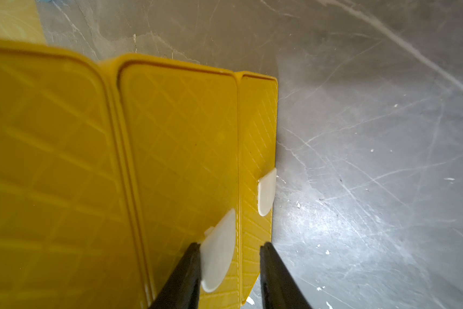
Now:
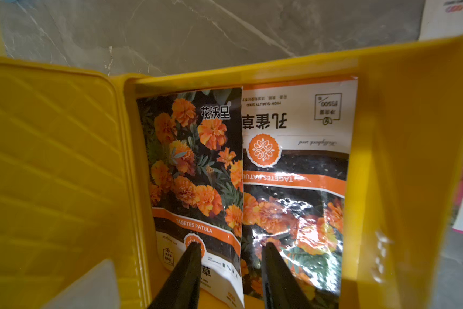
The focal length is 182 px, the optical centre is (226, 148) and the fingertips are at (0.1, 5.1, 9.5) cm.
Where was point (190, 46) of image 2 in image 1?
[218, 21]
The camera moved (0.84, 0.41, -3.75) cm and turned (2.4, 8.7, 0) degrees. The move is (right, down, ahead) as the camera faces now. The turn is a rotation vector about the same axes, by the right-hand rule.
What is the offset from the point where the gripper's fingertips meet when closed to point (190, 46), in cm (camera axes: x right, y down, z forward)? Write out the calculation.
Same point in image 1: (218, 21)
Lens distortion: small
With the camera's turn undone = (218, 21) rotated by (-2.4, -8.7, 0) degrees = (191, 30)
Disparity in y = 30 - 46 = -16 px
Pixels from centre = 30 - 148 = -118 px
Depth = (focal length * move down - pixels from centre * move ahead) / disparity = (182 * 0.41 - (-118) * (-3.75)) / (-16) = (74.62 - 442.5) / (-16) = -367.88 / (-16) = 23.0 cm
Right of the camera: about -4.5 cm
Down from the camera: about -12.1 cm
From the fingertips = (right, down, depth) - fingertips = (-4.5, -12.1, 23.0) - (0.1, 5.1, 9.5) = (-4.6, -17.2, 13.5) cm
Would closing now pinch that exact spot? no
